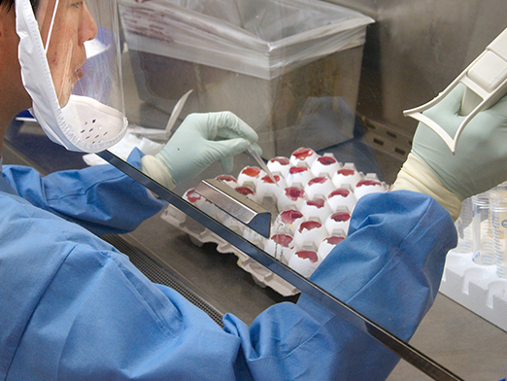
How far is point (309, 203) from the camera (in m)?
1.214
